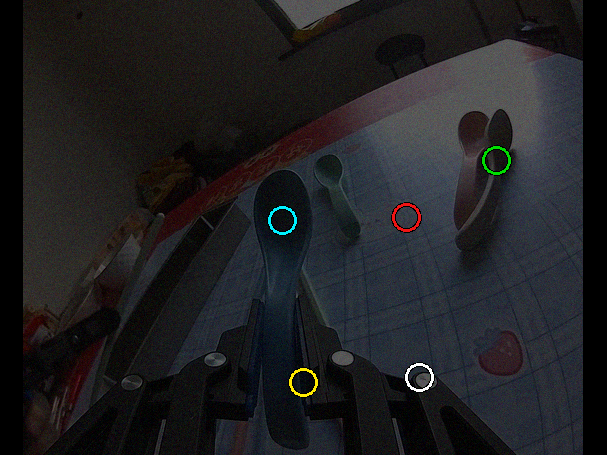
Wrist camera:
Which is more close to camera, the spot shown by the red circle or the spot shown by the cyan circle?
the spot shown by the cyan circle
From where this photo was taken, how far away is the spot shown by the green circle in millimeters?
about 162 mm
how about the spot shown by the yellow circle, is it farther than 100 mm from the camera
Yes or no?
no
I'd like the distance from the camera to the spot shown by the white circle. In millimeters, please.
about 64 mm
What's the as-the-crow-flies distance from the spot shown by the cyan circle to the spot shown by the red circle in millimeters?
about 110 mm
